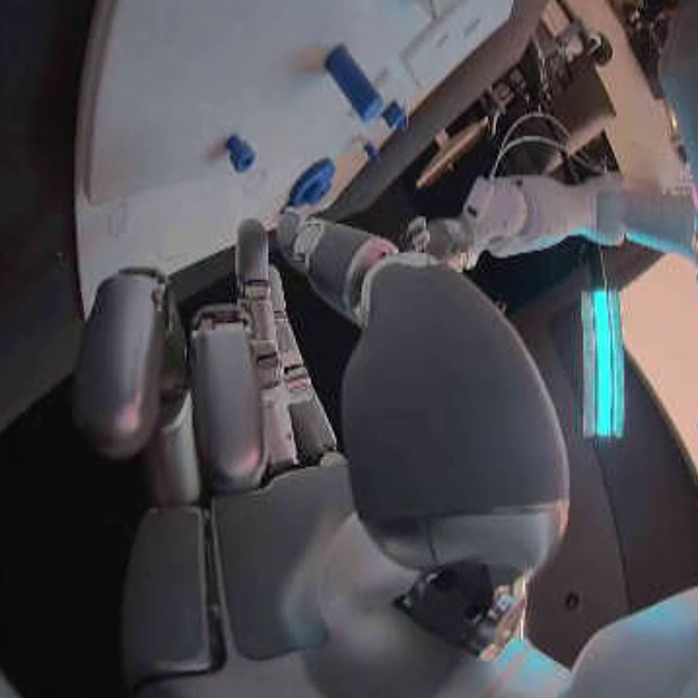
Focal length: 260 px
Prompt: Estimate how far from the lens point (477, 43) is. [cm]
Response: Roughly 22.0 cm from the viewpoint.

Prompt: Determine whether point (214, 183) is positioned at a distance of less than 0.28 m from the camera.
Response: Yes

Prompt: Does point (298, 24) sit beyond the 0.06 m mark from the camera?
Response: Yes

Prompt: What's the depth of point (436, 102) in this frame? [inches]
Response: Point (436, 102) sits about 14.1 in away.

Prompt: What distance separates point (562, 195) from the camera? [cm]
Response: Somewhere near 32.4 cm.

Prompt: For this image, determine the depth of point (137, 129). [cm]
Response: 7.3 cm, roughly.

